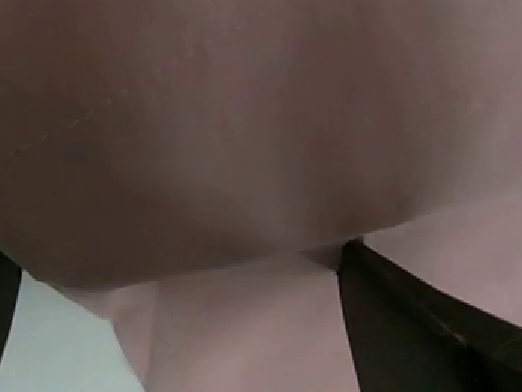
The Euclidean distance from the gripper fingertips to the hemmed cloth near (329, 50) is 6.7 cm.
